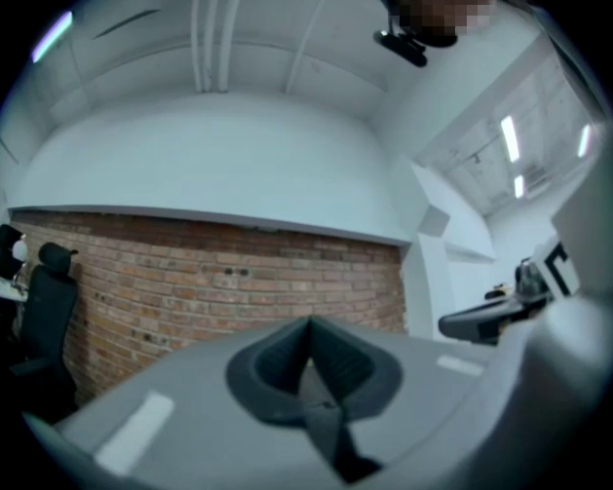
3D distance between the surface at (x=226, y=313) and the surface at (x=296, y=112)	160 cm.
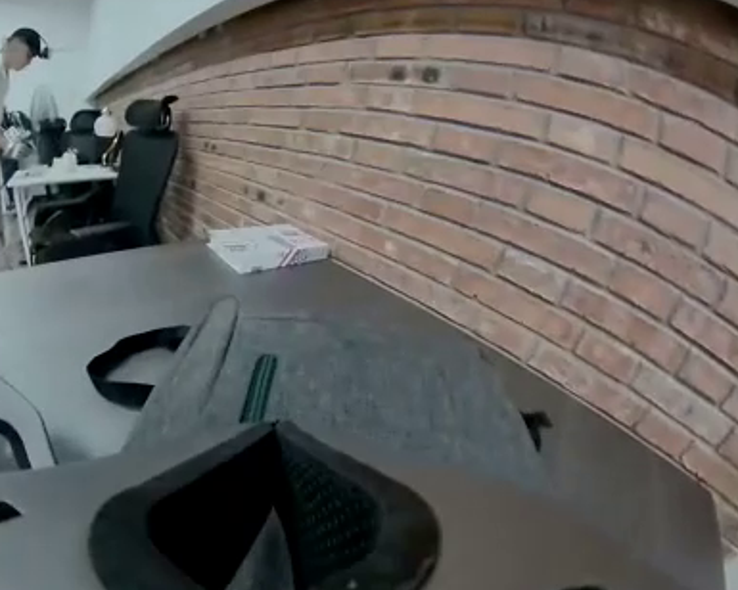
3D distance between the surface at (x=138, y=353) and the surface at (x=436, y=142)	60 cm.
